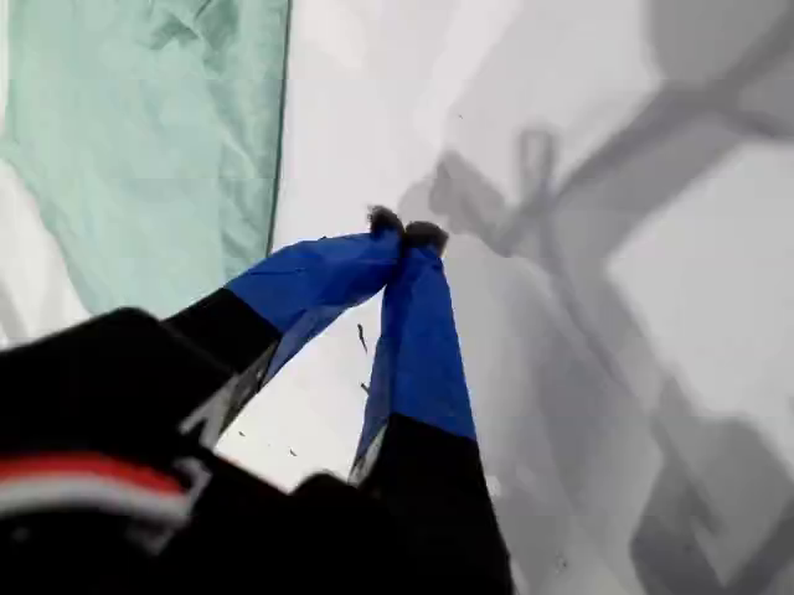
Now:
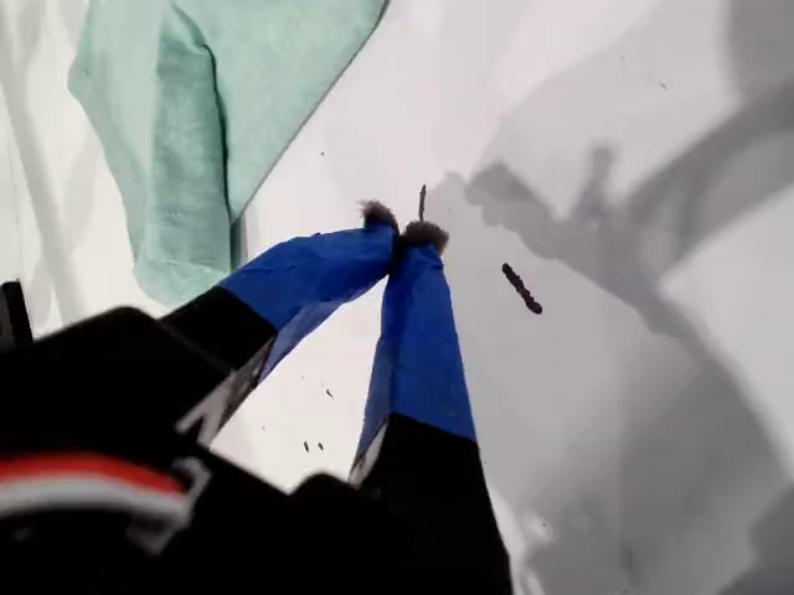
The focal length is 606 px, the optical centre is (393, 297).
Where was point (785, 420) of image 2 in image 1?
[613, 334]
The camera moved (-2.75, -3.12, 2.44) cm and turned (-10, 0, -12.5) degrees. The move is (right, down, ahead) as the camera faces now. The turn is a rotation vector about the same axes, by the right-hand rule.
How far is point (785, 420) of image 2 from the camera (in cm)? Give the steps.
In image 1: (613, 334)
Lens distortion: small
Without the rotation = (613, 334) rotated by (10, 0, 12.5) degrees = (611, 276)
Shift in x = 611 - 785 = -174 px
Pixels from centre = 611 - 393 = 218 px
Depth = (focal length * move right - pixels from centre * move ahead) / shift = (606 * (-2.75) - 218 * 2.44) / (-174) = (-1666.5 - 531.92) / (-174) = -2198.42 / (-174) = 12.6 cm
